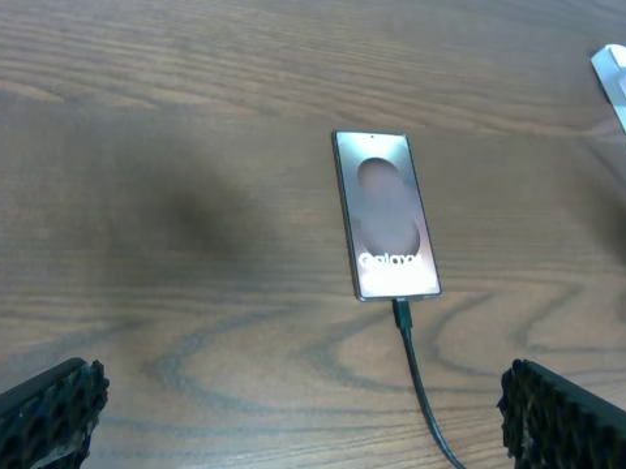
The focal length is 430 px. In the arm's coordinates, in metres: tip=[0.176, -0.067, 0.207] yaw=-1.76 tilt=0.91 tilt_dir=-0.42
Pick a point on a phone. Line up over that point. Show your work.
Phone: pixel (387, 236)
Going straight down, the gripper lands at: (206, 411)
Offset right in the image ≈ 0.140 m
Offset up in the image ≈ 0.144 m
Image right, in the arm's axes = (cos(yaw), sin(yaw)) = (cos(-1.76), sin(-1.76)) = (-0.188, -0.982)
Image up, in the arm's axes = (-sin(yaw), cos(yaw)) = (0.982, -0.188)
Move = offset right × image right + offset up × image up = 0.140 × (-0.188, -0.982) + 0.144 × (0.982, -0.188) = (0.115, -0.165) m
New position = tip + move = (0.176, -0.067) + (0.115, -0.165) = (0.291, -0.232) m
Distance to move = √(0.115² + (-0.165)²) = 0.201 m
Lined up already (within 0.02 m)? 0.201 ≥ 0.02, so no
